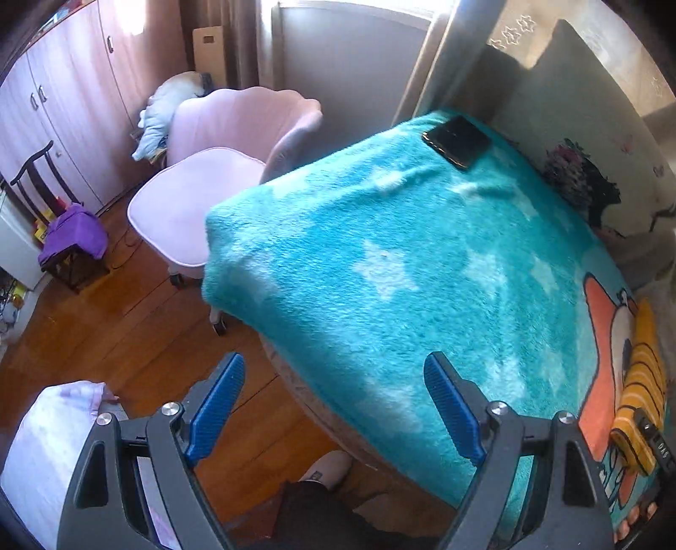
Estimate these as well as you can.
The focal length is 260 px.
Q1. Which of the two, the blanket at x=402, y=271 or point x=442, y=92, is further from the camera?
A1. point x=442, y=92

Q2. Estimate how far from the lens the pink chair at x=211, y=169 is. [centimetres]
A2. 65.8

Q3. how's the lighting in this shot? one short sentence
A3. it's lit by daylight from the window, with bright glare near the top and darker areas toward the bottom.

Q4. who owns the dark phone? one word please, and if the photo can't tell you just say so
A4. unknown

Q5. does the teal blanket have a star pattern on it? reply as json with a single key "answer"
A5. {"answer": "yes"}

